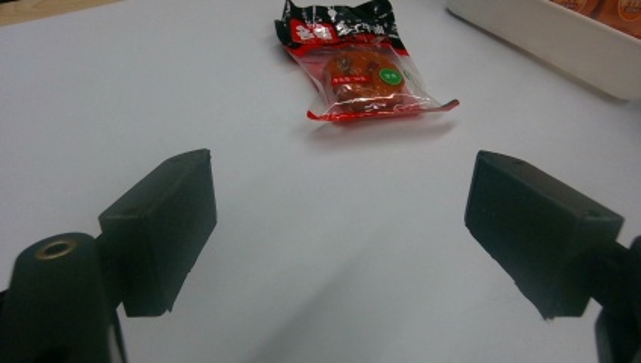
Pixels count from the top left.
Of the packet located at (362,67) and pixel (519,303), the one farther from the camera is the packet located at (362,67).
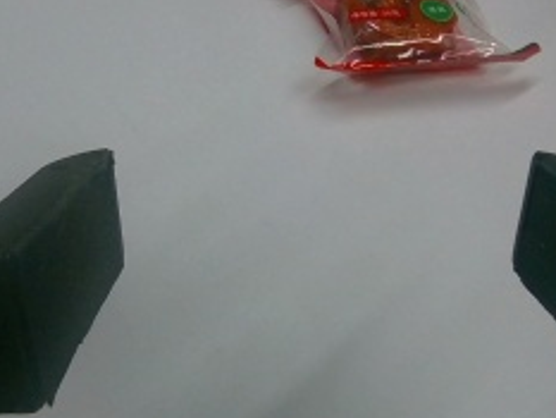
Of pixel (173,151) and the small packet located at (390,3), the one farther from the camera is the small packet located at (390,3).
